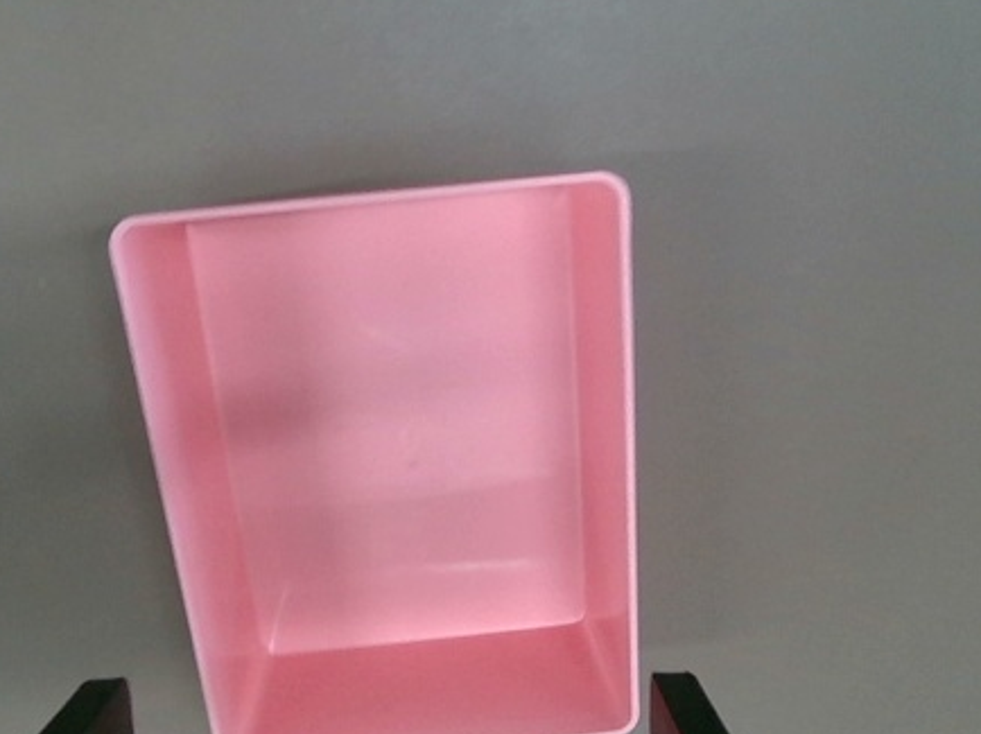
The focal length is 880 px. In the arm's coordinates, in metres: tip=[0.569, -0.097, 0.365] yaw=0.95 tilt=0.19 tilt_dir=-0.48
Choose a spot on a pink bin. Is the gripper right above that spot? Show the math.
Pink bin: at (387, 378)
Where the gripper would land: (407, 288)
Error right in the image ≈ -0.013 m
Error up in the image ≈ -0.056 m
Image right, in the arm's axes = (cos(yaw), sin(yaw)) = (cos(0.95), sin(0.95)) = (0.582, 0.813)
Image up, in the arm's axes = (-sin(yaw), cos(yaw)) = (-0.813, 0.582)
Move = error right × image right + error up × image up = -0.013 × (0.582, 0.813) + (-0.056) × (-0.813, 0.582) = (0.038, -0.043) m
Target = tip + move = (0.569, -0.097) + (0.038, -0.043) = (0.607, -0.140) m
Length of the move = √(0.038² + (-0.043)²) = 0.057 m
Lined up (within 0.02 m)? 0.057 ≥ 0.02, so no
